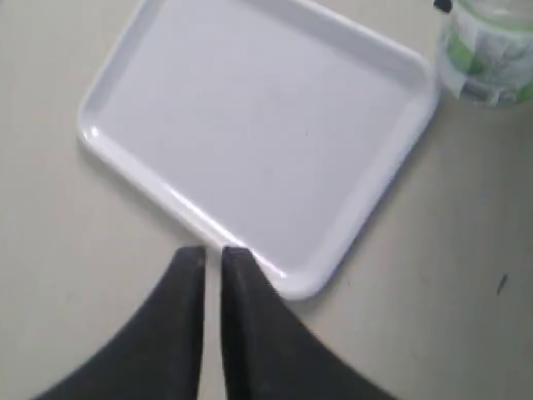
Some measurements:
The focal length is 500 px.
Input: Advance the TCP 9 centimeters along its approach direction: would it remain short of the bottle?
Output: yes
Input: Using the camera on my hand, how far up or down is the bottle from where I point? (in cm) Digits only. Use signs: + is up.
Output: +4.4
Input: Sideways distance, fingertips to the tray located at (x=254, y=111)? (in cm) Digits only. Count right as positive.
Output: +3.3
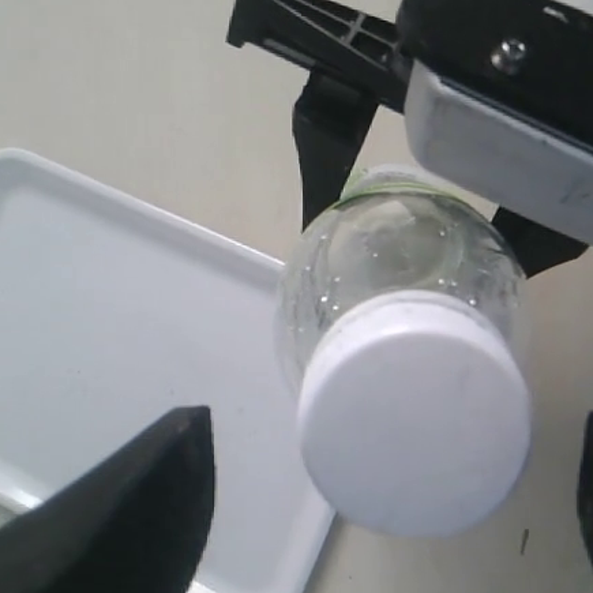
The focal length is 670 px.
Input: Using the camera on my hand, how far up or down is the bottle cap located at (x=416, y=413) from where I point? (in cm) Digits only. Count up as positive.
Output: +1.3
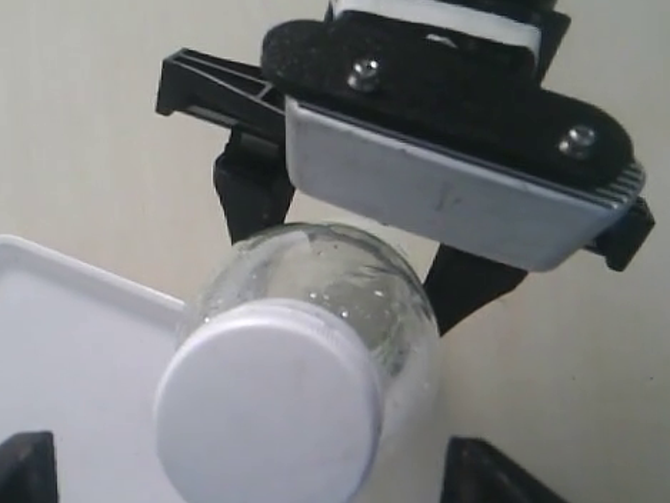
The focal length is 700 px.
Input: Using the camera on my hand, how far up or down is the cap located at (x=269, y=415) from where I point? (in cm) Digits only. Use signs: + is up.
Output: +1.1
